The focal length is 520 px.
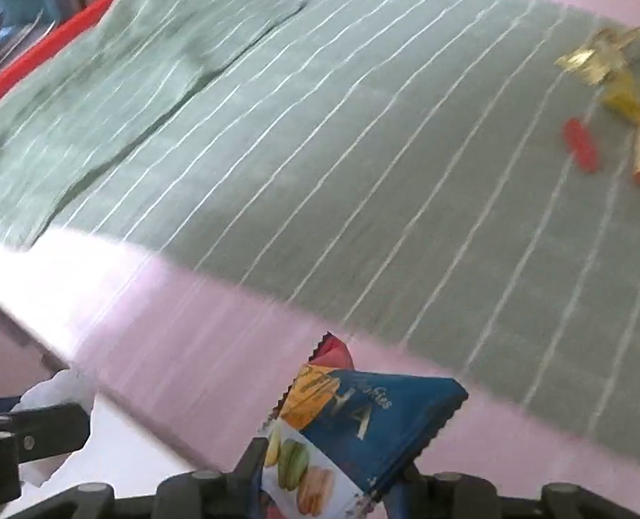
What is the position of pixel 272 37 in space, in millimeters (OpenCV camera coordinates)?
(-41, -194, 428)

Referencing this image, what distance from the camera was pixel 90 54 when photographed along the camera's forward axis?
464 millimetres

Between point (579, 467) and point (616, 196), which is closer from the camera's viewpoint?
point (579, 467)

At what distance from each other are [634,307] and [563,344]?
4.3 centimetres

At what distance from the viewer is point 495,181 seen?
0.908 feet

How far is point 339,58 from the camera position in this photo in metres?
0.382

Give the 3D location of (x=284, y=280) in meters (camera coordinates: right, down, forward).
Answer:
(-0.018, 0.010, 0.263)

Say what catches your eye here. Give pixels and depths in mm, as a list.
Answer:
- blue snack wrapper (361, 432): 112 mm

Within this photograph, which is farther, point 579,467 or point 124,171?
point 124,171

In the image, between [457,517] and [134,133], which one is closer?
[457,517]

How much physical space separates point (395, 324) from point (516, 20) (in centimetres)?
30.8

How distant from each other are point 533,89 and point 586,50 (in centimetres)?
6.5

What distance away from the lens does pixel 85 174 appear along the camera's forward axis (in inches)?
13.91

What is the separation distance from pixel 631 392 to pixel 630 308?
0.141ft

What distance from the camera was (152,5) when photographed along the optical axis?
19.70 inches

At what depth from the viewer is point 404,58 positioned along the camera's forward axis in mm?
368

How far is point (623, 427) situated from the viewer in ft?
0.594

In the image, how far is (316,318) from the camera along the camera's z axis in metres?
0.245
